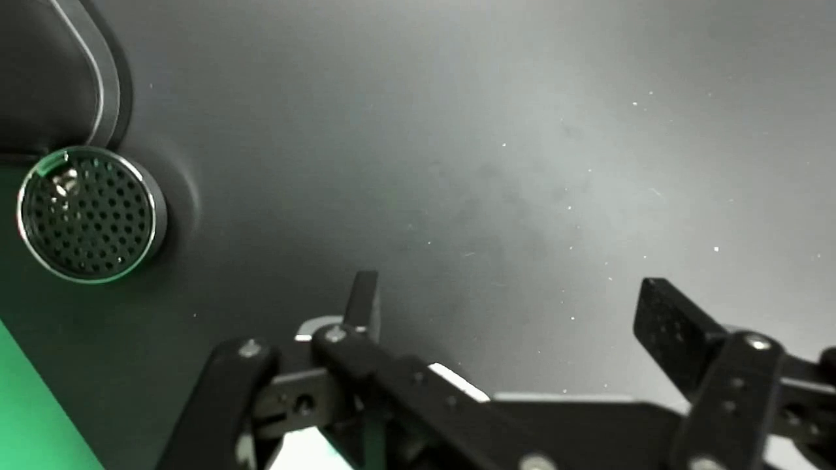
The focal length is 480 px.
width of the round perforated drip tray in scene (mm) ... 94
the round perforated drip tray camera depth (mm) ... 318
